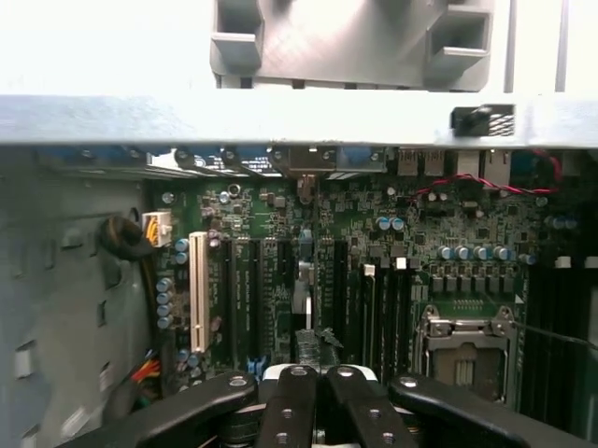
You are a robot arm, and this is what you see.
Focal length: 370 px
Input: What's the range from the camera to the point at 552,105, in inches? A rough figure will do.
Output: 4 in
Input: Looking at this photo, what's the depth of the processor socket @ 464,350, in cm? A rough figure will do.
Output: 27 cm
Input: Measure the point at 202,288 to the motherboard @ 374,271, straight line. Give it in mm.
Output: 121 mm
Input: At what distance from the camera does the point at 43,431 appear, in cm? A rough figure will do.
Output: 17 cm
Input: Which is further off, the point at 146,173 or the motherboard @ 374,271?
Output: the motherboard @ 374,271
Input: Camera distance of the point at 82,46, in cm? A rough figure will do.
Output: 27 cm
